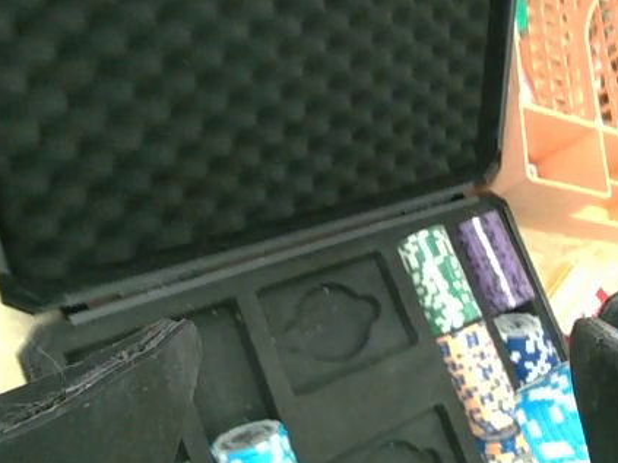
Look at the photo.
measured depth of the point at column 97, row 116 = 333 mm.
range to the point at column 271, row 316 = 390 mm.
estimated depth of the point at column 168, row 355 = 136 mm.
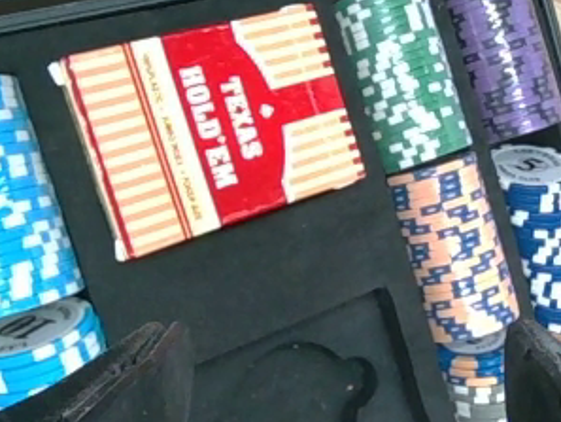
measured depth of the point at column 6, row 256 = 239 mm.
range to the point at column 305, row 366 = 312 mm.
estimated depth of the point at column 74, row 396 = 107 mm.
